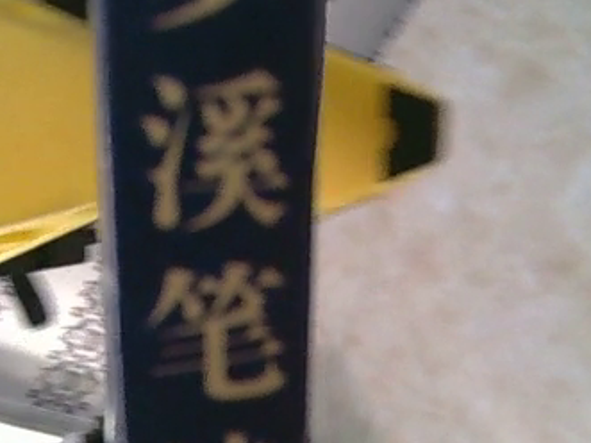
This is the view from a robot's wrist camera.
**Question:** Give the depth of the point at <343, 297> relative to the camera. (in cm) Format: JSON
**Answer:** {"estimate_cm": 51.4}

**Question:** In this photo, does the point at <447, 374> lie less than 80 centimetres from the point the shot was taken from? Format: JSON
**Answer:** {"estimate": true}

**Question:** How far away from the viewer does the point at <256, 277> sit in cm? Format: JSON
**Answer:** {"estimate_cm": 5.0}

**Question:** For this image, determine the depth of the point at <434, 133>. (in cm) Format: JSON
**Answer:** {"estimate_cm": 16.7}

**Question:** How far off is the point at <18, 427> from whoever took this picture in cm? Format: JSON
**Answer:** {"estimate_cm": 69.9}

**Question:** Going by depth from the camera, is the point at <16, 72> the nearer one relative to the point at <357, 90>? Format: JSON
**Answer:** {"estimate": true}

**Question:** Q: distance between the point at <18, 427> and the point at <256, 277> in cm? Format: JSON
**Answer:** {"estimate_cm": 74.1}

